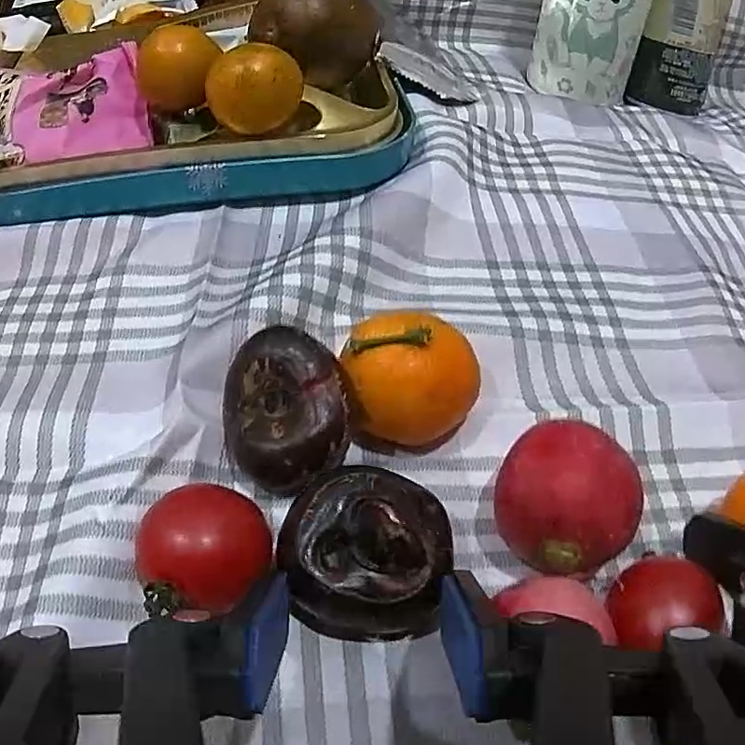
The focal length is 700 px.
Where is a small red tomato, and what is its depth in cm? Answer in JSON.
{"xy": [201, 541], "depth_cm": 15.6}
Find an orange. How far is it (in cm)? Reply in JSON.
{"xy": [408, 368], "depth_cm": 19.4}
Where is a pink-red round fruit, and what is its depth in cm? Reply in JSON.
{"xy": [569, 494], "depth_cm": 16.7}
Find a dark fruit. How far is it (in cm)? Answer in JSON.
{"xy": [283, 385], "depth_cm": 18.8}
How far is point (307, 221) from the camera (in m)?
0.271
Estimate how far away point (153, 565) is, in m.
0.155
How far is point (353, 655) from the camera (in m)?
0.170
